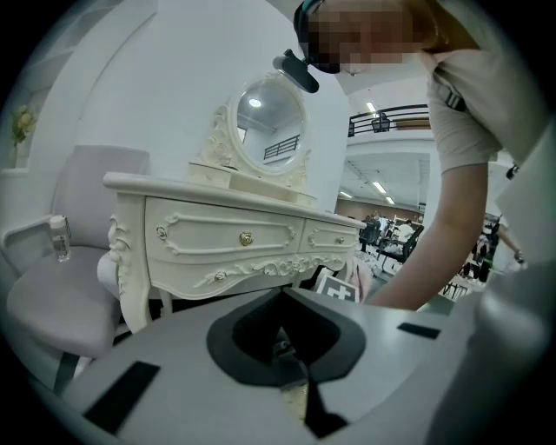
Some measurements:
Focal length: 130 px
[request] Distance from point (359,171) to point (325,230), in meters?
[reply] Looks like 4.310 meters.
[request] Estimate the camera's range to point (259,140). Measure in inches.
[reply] Point (259,140) sits about 26.5 inches away.
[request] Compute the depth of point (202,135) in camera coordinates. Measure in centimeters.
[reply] Approximately 49.3 centimeters.
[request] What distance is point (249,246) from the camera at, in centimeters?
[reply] Roughly 29.8 centimeters.
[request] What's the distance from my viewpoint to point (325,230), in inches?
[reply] Maybe 18.2 inches.
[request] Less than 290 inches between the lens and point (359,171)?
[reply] Yep
